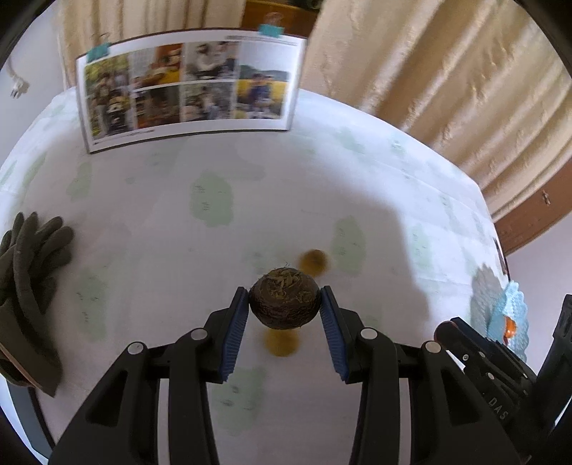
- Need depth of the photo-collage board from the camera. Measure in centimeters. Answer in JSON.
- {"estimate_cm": 18.2}
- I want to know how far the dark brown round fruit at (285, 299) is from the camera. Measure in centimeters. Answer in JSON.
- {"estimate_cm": 10.7}
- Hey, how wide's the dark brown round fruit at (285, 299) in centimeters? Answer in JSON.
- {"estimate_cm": 3.6}
